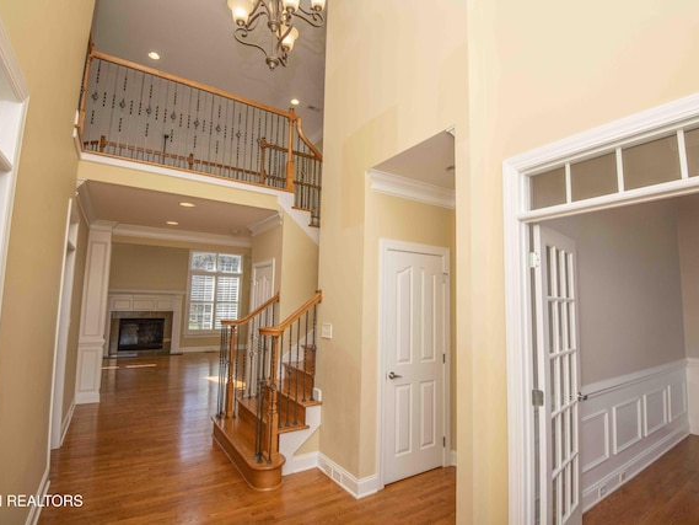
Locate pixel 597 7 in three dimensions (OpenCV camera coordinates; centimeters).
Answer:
(122, -125, 173)

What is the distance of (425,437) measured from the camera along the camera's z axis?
11.3 ft

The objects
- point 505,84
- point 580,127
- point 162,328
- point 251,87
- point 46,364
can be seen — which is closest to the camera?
point 580,127

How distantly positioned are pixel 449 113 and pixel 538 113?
0.62 meters

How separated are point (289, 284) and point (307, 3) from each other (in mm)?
3798

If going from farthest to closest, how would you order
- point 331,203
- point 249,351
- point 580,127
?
1. point 249,351
2. point 331,203
3. point 580,127

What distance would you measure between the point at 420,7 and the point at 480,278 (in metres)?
2.12

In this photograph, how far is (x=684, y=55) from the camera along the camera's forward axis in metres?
1.43

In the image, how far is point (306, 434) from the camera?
3522mm

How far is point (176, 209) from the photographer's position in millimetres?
5058

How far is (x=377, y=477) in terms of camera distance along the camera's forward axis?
310 centimetres

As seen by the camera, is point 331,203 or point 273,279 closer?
point 331,203

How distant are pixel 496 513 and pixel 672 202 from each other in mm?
4843

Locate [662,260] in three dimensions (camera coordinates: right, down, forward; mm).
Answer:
(3878, -31, 4325)

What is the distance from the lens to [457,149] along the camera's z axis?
7.60 ft

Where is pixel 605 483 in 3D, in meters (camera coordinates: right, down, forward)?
(2.16, 1.86, 2.97)

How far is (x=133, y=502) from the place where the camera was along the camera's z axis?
2905 mm

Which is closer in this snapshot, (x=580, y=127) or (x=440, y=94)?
(x=580, y=127)

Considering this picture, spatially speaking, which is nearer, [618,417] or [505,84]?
[505,84]

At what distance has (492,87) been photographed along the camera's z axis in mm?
2251

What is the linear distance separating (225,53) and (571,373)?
622cm

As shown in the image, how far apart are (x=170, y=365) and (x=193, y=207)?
5.45 meters

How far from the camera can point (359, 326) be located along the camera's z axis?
10.4ft
